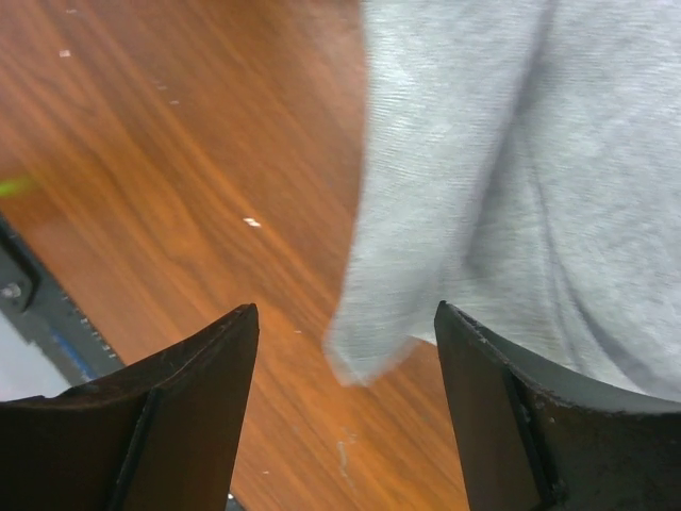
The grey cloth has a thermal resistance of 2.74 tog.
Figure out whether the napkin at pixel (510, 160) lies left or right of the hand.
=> Compared with the jaws, the napkin at pixel (510, 160) is off to the right.
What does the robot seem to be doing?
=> It seems to be reaching for a grey cloth, perhaps to pick it up or fold it.
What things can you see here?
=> Grey cloth, wooden surface, two dark gripper fingers, dark strip at the edge
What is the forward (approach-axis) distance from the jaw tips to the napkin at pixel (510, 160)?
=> For the fingertips to be even with the napkin at pixel (510, 160), the arm must advance 0.043 m.
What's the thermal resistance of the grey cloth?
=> 2.74 tog
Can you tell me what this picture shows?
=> A robot gripper's two dark fingers are open above a worn brown wooden surface, next to a crumpled light grey cloth.
